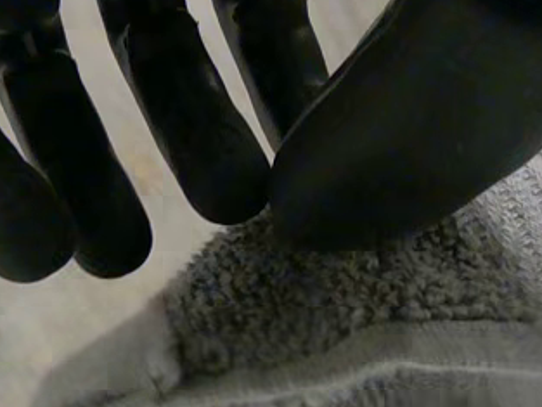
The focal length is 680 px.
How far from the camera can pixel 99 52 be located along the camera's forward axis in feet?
2.376

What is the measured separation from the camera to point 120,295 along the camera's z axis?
68.1 cm

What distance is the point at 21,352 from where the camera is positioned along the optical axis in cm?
66.3

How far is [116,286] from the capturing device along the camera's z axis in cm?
68.2

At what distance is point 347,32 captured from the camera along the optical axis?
745 millimetres

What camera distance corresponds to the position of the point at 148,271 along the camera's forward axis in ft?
2.262

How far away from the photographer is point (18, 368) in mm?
660
